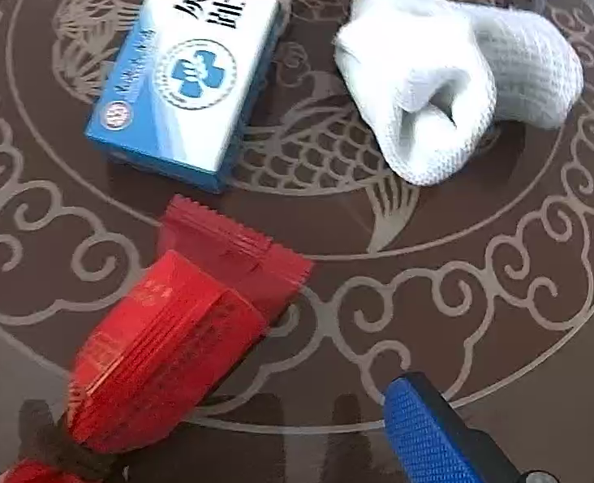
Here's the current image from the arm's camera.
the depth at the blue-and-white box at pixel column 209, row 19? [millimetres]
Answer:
It's about 142 millimetres away.
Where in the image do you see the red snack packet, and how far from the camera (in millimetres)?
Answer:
column 152, row 360, 106 millimetres
